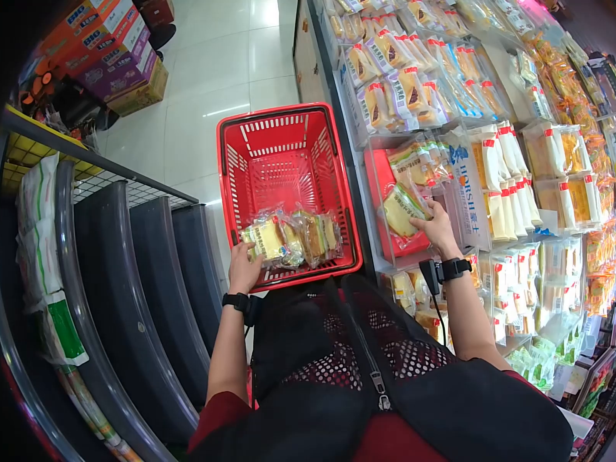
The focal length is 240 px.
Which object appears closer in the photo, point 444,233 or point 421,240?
point 444,233

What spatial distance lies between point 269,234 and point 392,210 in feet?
1.016

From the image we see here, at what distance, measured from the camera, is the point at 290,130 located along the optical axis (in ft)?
2.305

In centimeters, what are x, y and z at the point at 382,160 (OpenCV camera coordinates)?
(18.6, -18.3, 56.4)

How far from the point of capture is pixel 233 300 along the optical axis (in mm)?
441

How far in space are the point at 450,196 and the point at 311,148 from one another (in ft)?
1.669

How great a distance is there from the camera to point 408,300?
1.529 feet

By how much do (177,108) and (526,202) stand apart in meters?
1.929

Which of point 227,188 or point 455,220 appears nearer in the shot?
point 455,220

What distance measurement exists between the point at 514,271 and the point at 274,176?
0.815 meters

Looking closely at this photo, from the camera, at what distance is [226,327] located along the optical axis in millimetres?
407

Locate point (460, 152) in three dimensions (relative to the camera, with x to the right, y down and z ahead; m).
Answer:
(0.341, -0.186, 0.436)

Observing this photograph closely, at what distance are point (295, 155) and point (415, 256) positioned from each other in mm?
555

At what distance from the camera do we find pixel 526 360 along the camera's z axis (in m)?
0.359

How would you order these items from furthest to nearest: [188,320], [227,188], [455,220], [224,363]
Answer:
[188,320]
[227,188]
[455,220]
[224,363]

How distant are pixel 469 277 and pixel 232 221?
55.0 centimetres

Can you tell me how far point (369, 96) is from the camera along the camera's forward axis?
487mm

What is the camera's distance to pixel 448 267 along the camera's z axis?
1.212ft

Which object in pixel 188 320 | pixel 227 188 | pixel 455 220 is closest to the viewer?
pixel 455 220

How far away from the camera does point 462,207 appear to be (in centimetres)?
47.7

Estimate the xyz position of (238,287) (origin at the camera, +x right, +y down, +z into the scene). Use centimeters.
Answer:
(-14.6, 11.4, 46.5)

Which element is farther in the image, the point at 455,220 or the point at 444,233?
the point at 455,220

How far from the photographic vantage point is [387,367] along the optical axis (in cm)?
18.1
